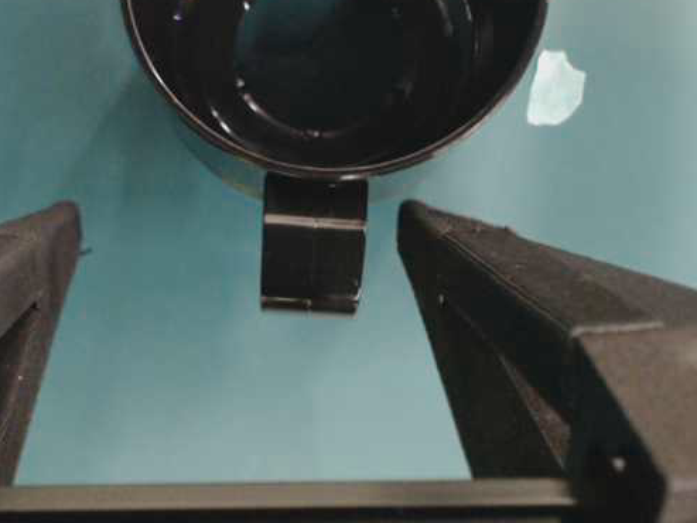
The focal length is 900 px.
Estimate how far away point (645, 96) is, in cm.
21.0
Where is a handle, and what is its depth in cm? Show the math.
Position in the image: (311, 243)
Endpoints: (307, 310), (317, 180)
Size in pixels = sqrt((317 - 307)^2 + (310 - 180)^2) = 130 px
True size ≈ 2.1 cm
Depth = focal length * true size / size in pixels = 900 * 2.1 / 130 = 14.5 cm
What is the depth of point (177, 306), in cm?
20.5
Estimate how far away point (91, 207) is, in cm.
21.0
